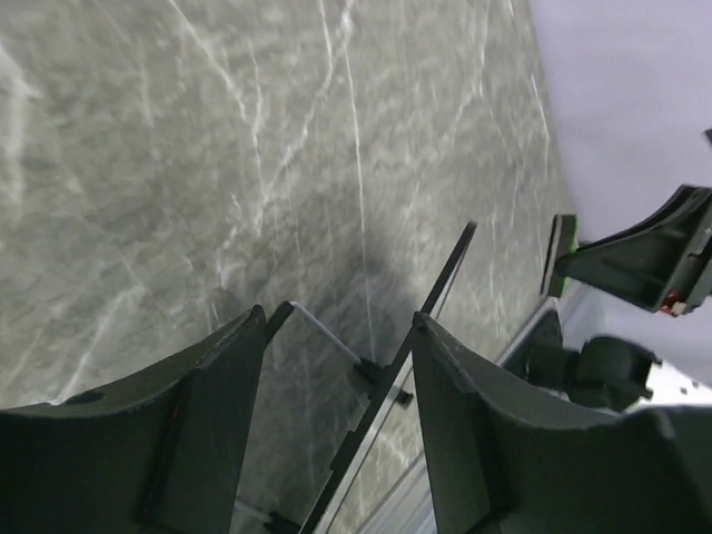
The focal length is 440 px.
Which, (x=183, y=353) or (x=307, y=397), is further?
(x=307, y=397)

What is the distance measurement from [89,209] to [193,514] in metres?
0.236

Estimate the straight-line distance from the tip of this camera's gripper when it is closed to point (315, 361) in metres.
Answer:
0.242

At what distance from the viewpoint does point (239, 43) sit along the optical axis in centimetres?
32.6

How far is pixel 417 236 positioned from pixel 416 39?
20.7 cm

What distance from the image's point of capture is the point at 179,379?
86 mm

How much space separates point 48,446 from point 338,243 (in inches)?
13.75

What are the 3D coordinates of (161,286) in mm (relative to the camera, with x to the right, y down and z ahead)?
(-131, 11, 295)

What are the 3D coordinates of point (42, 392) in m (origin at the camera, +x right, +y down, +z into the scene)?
(-0.183, 0.072, 0.252)

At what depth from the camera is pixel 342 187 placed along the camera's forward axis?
0.396m

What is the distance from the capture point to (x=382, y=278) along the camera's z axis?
433 mm

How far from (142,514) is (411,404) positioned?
40.3 cm

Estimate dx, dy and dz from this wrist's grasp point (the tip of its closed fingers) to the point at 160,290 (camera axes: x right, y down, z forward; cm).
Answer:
(-12.6, -0.3, 14.5)

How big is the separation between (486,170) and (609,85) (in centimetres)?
26.9

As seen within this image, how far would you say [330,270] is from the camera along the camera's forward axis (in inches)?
15.35

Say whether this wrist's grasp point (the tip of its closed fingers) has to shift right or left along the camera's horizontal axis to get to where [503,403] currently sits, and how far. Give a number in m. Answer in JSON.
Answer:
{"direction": "right", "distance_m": 0.031}

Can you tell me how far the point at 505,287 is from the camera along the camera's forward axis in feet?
1.931

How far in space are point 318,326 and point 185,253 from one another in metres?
0.130

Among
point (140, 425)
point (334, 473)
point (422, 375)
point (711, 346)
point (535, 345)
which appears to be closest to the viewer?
point (140, 425)

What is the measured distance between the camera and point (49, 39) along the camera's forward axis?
25.0 cm

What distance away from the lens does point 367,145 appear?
415 mm

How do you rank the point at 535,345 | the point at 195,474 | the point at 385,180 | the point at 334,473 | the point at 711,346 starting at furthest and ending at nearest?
the point at 711,346
the point at 535,345
the point at 385,180
the point at 334,473
the point at 195,474

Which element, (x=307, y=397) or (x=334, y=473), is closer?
(x=334, y=473)

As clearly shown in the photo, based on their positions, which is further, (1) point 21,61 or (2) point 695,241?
(2) point 695,241

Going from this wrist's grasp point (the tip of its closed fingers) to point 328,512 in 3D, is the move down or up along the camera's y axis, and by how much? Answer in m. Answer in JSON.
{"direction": "down", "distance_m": 0.097}

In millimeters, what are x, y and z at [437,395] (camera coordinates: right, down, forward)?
(19, 29, 101)

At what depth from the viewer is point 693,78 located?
0.569m
